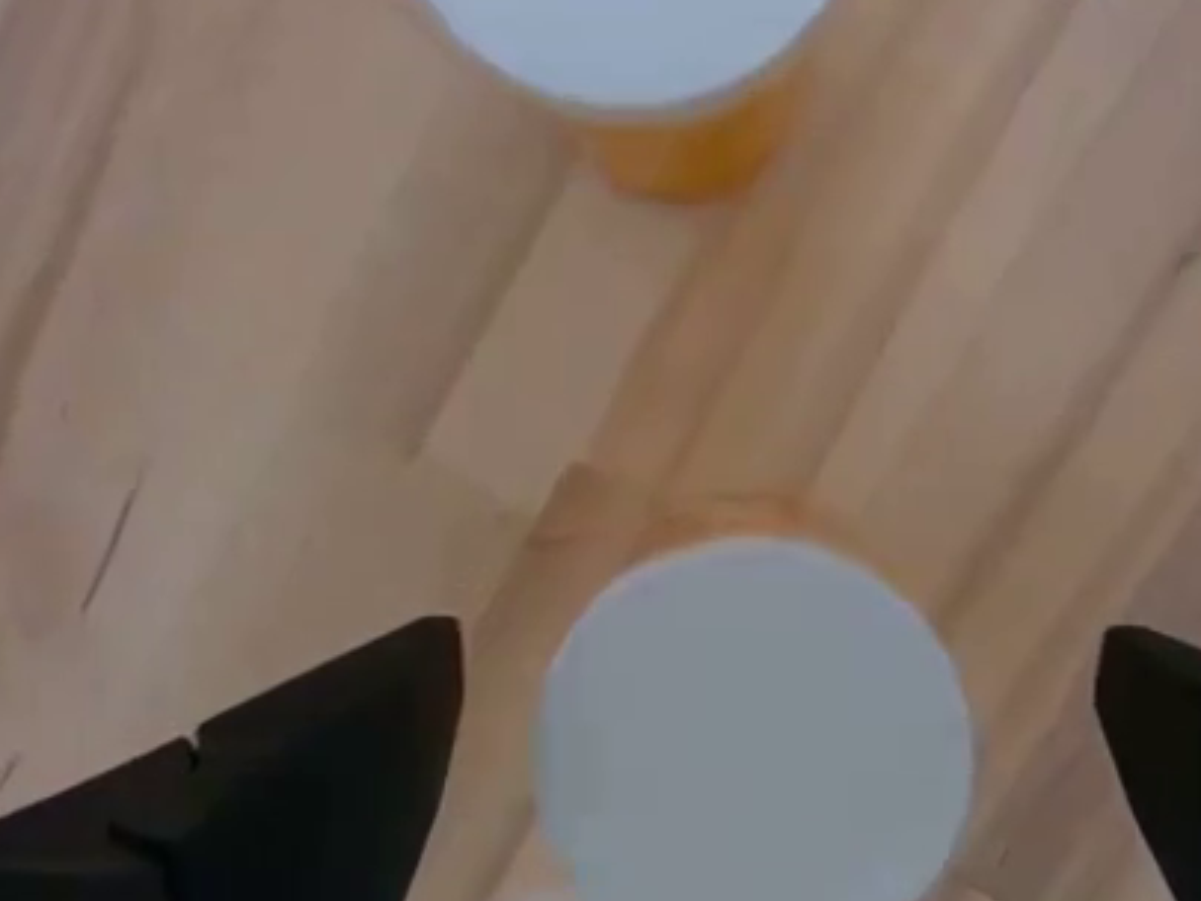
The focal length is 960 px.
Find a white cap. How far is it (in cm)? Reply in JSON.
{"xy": [754, 745], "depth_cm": 9.2}
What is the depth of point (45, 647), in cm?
16.2
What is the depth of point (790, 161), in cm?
14.9
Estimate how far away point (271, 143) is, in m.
0.149
